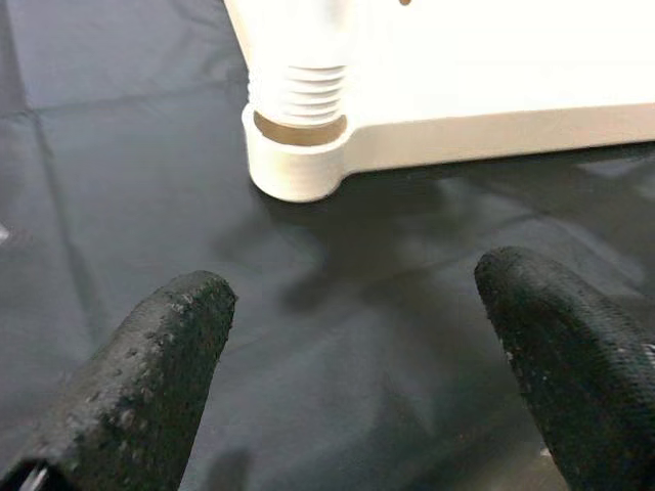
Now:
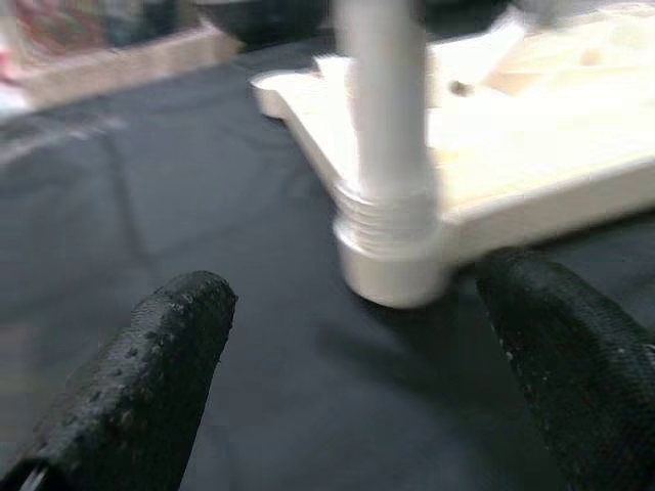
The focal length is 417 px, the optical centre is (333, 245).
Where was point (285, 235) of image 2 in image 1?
[194, 114]
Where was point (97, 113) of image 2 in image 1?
out of view
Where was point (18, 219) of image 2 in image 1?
out of view
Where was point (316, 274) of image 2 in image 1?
[218, 157]
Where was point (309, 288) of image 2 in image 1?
[208, 170]
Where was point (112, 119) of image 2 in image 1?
out of view
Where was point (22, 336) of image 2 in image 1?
out of view
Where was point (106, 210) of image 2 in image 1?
out of view
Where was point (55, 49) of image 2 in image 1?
out of view
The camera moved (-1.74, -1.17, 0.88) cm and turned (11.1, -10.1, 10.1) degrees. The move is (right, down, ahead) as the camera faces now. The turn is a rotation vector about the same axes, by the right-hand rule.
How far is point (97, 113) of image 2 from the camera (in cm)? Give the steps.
Match in image 1: out of view, so can't triangulate
Depth by eye ≈ 55.6 cm
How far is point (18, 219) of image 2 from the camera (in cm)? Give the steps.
Match in image 1: out of view, so can't triangulate
Depth by eye ≈ 34.9 cm
